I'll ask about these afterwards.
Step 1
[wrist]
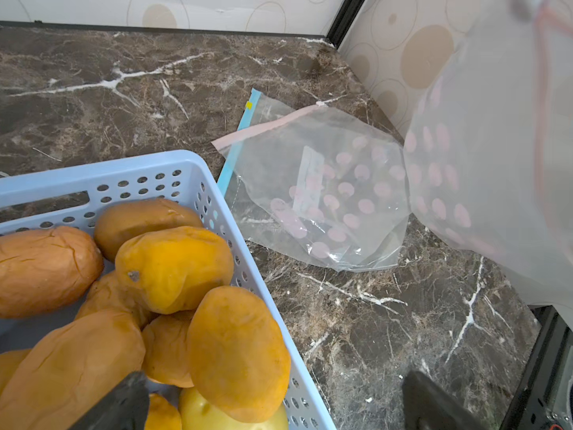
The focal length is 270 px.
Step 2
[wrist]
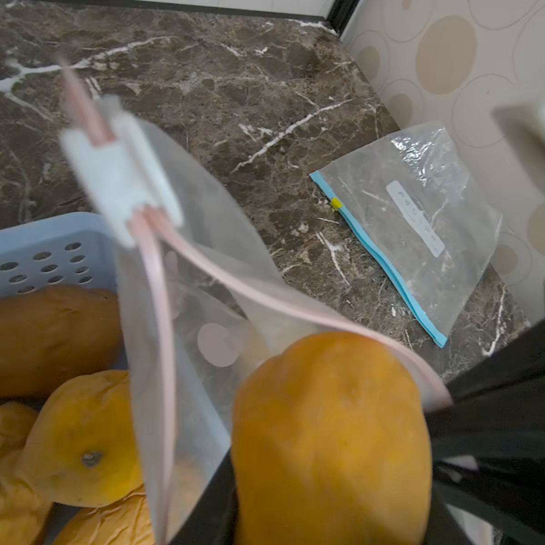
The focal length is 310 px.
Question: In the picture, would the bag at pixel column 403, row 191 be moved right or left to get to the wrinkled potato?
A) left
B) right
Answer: A

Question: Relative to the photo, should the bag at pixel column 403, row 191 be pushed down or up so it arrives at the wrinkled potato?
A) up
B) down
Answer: B

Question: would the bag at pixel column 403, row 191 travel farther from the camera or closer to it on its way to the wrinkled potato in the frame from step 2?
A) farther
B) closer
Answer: B

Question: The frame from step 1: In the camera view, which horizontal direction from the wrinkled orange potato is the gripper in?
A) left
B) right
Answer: B

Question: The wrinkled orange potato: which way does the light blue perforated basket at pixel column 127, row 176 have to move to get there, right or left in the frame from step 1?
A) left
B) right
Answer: A

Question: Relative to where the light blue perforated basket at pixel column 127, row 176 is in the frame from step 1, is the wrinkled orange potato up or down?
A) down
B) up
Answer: A

